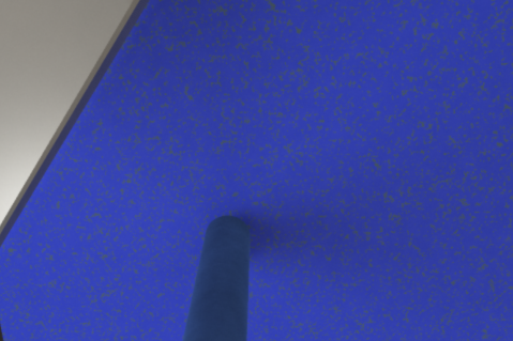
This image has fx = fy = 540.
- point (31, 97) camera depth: 25.8 centimeters
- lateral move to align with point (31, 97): left 10.5 centimeters
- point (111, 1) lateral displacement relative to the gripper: left 6.3 centimeters
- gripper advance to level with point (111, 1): 18.2 centimeters
